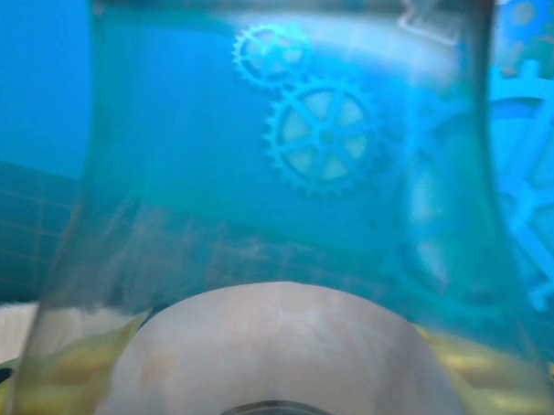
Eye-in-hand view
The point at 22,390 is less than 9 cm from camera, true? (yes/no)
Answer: Yes
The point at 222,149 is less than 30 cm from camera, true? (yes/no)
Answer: No
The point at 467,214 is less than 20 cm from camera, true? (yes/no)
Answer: No
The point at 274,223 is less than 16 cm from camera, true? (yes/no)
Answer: No
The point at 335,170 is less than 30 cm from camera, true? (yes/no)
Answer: No
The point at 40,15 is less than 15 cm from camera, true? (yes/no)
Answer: No
